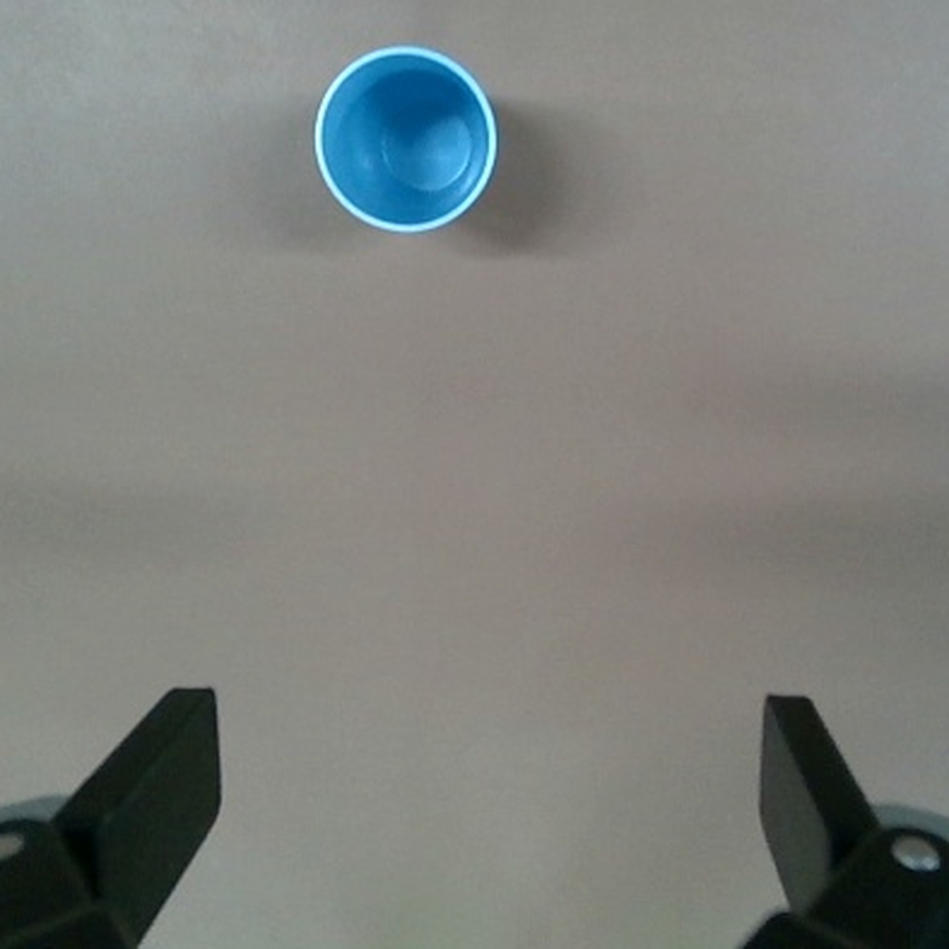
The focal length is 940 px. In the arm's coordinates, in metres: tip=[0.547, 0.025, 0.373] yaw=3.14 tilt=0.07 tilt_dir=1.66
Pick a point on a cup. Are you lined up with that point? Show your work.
Cup: at (405, 119)
Going straight down, the gripper lands at: (529, 353)
Gap right in the picture ≈ -0.065 m
Gap up in the picture ≈ 0.131 m
Picture right, in the arm's axes = (cos(yaw), sin(yaw)) = (cos(3.14), sin(3.14)) = (-1.000, 0.002)
Picture up, in the arm's axes = (-sin(yaw), cos(yaw)) = (-0.002, -1.000)
Move = gap right × picture right + gap up × picture up = -0.065 × (-1.000, 0.002) + 0.131 × (-0.002, -1.000) = (0.065, -0.131) m
New position = tip + move = (0.547, 0.025) + (0.065, -0.131) = (0.612, -0.106) m
Distance to move = √(0.065² + (-0.131)²) = 0.146 m
Lined up (within 0.02 m)? 0.146 ≥ 0.02, so no
